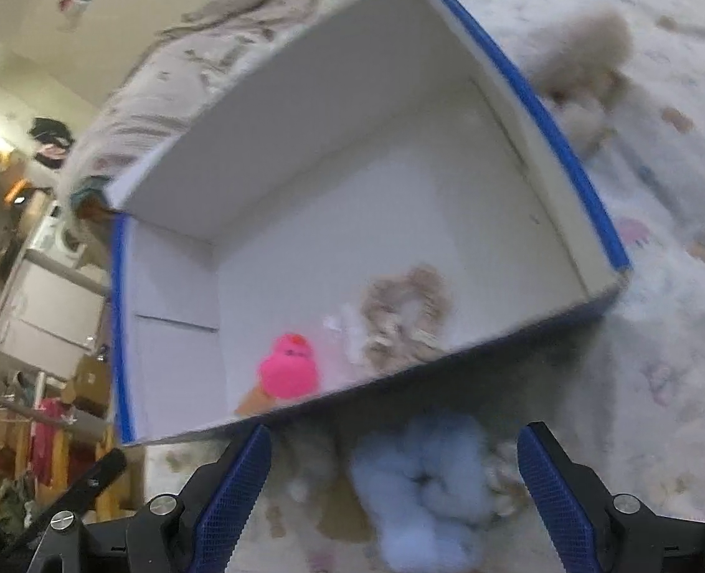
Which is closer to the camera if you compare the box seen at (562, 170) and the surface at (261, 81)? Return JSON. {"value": "box seen at (562, 170)"}
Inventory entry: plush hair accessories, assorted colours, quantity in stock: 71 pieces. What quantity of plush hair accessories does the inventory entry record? 71 pieces
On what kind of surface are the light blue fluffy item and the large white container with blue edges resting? They are resting on a pale fabric surface with a faint printed pattern.
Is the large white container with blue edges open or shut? The container is open, with its interior visible.
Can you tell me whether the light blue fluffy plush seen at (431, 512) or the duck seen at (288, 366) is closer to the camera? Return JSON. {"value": "light blue fluffy plush"}
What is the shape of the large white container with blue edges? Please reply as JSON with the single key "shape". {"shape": "rectangular"}
